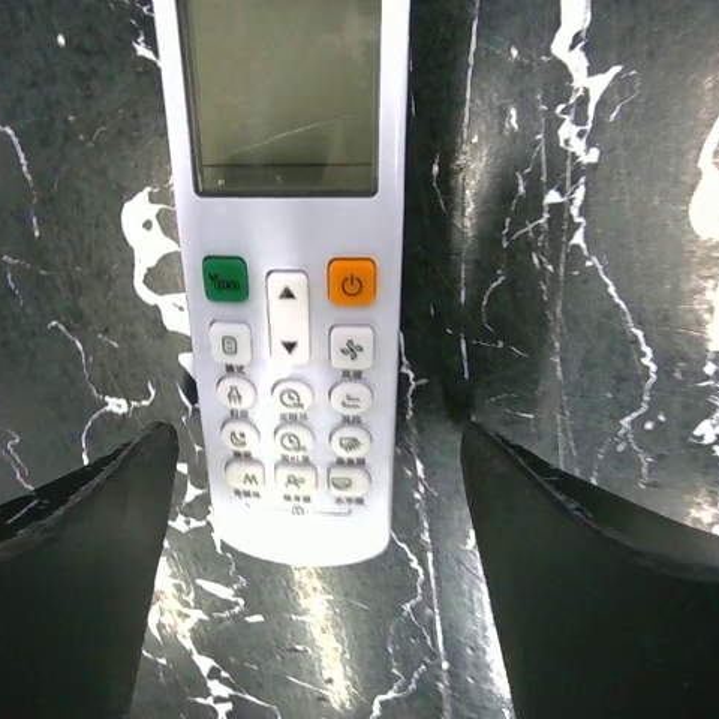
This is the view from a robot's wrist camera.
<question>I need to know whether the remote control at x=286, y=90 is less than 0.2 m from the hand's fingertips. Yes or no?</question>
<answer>Yes</answer>
